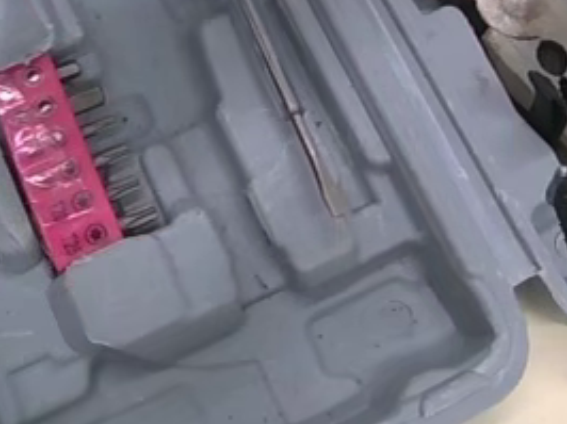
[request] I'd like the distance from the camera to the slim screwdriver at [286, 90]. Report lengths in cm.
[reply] 19.2 centimeters
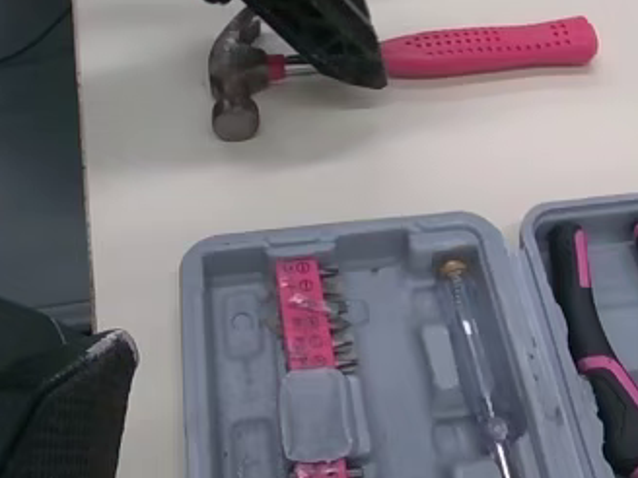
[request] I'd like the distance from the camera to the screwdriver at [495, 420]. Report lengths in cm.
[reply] 25.0 centimeters
